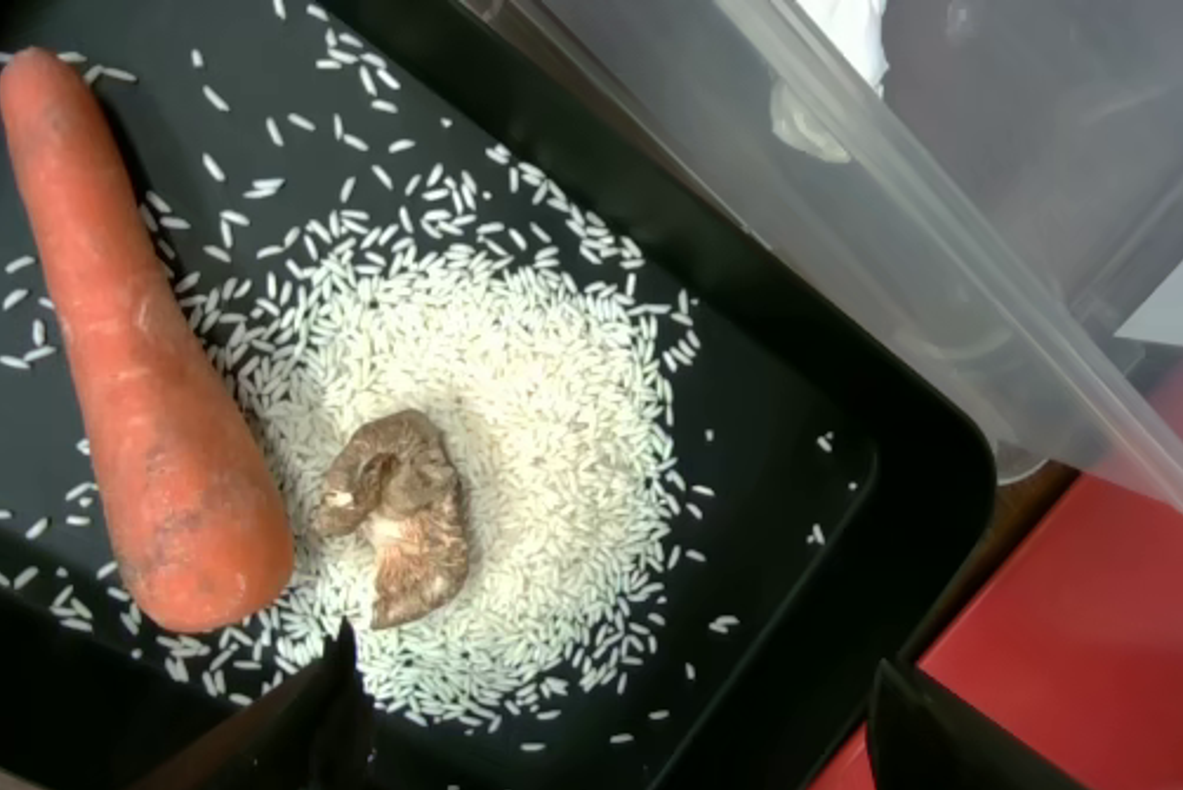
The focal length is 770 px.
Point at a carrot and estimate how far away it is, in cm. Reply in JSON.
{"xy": [196, 515], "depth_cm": 16.0}
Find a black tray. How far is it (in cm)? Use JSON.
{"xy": [22, 692], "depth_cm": 17.3}
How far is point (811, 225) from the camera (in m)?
0.208
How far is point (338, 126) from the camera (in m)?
0.186
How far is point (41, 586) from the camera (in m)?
0.190
